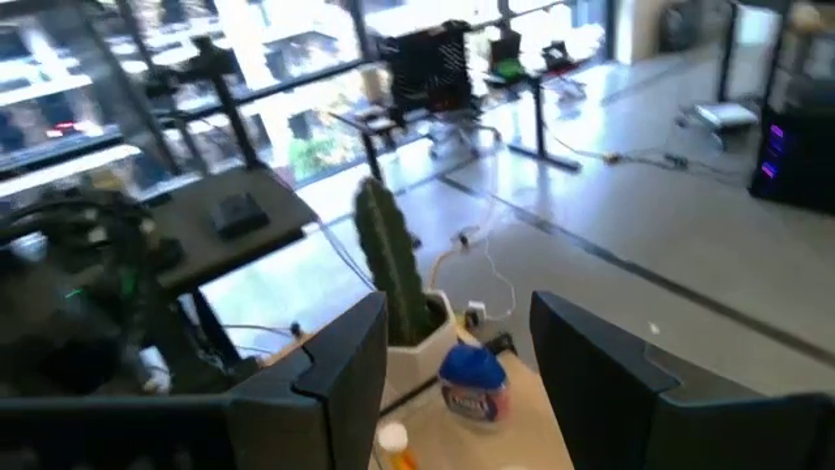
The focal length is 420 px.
how much do we translate the arm in the plane at right angles to the fingers to target the white cap at (393, 436)
In m, please. 0.042m left; 0.259m down
